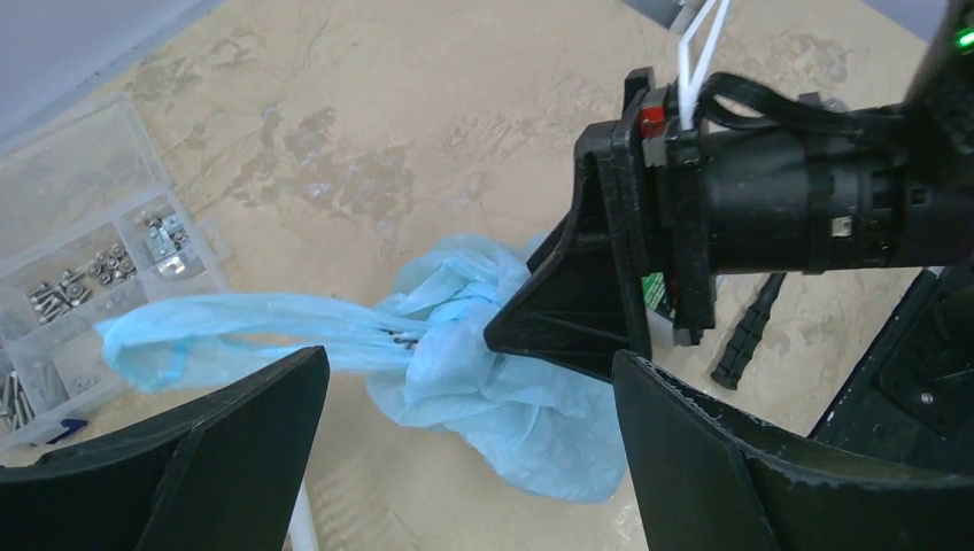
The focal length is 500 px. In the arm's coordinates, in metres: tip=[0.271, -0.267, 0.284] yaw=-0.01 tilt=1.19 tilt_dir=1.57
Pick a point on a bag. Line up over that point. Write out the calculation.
Bag: at (528, 410)
Going straight down, the gripper lands at: (477, 403)
Offset right in the picture ~ 0.027 m
Offset up in the picture ~ -0.003 m
Picture right, in the arm's axes = (cos(yaw), sin(yaw)) = (cos(-0.01), sin(-0.01)) = (1.000, -0.010)
Picture up, in the arm's axes = (-sin(yaw), cos(yaw)) = (0.010, 1.000)
Move = offset right * picture right + offset up * picture up = 0.027 * (1.000, -0.010) + (-0.003) * (0.010, 1.000) = (0.027, -0.003) m
Goal = tip + move = (0.271, -0.267) + (0.027, -0.003) = (0.298, -0.270) m
Distance to move = sqrt(0.027**2 + (-0.003)**2) = 0.027 m
Already lined up (within 0.02 m)? 0.027 >= 0.02, so no
